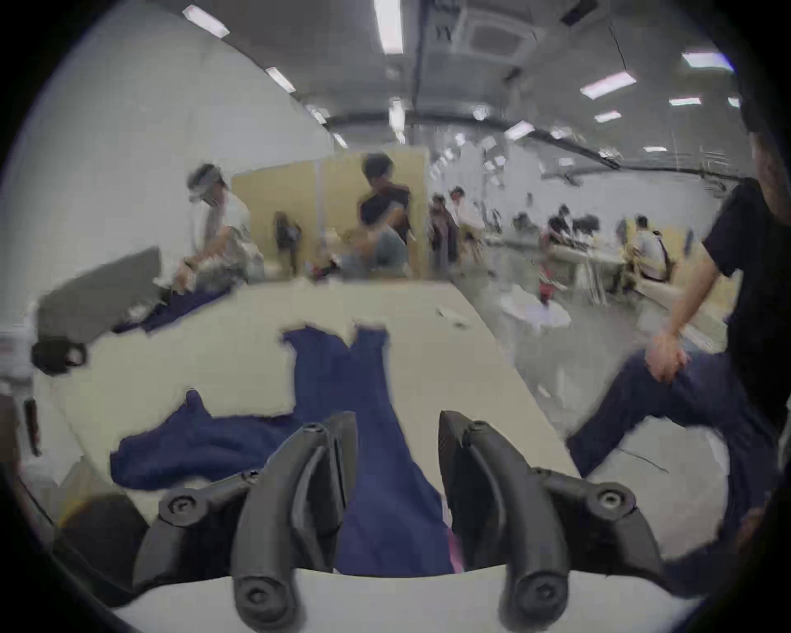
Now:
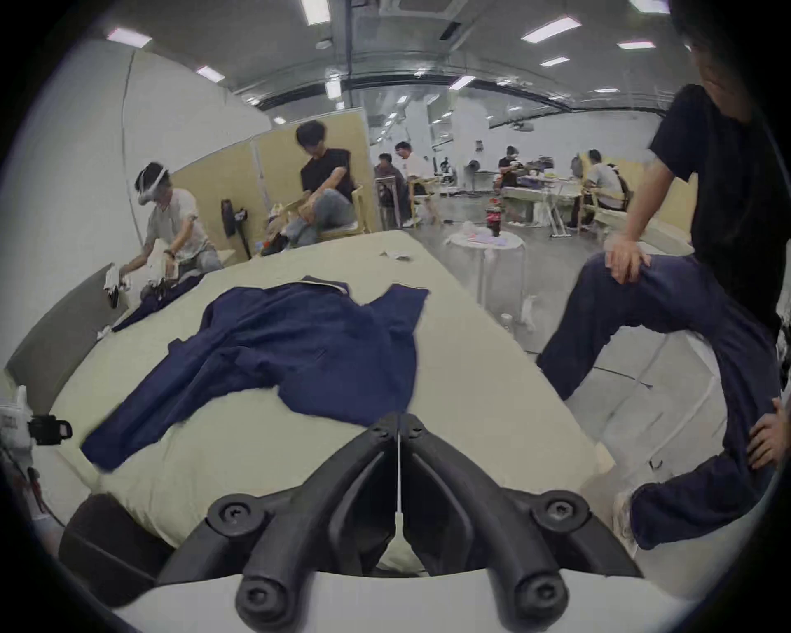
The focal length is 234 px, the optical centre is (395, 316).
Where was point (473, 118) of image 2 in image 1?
[526, 168]
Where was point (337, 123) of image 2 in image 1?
[403, 161]
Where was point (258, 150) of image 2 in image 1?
[321, 172]
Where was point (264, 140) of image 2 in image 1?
[329, 164]
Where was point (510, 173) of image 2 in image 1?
[558, 231]
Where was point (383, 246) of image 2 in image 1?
[438, 303]
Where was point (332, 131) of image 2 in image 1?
[398, 169]
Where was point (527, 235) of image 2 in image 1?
[567, 299]
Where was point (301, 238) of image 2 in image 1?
[351, 270]
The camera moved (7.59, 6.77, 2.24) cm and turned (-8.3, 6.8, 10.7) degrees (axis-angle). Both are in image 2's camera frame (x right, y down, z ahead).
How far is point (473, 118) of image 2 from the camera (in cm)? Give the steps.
Match in image 1: (526, 168)
Lens distortion: too large to triangulate
Depth ≈ 549.4 cm
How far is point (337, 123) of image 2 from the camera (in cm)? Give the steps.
Match in image 1: (403, 161)
Lens distortion: too large to triangulate
Depth ≈ 145.4 cm
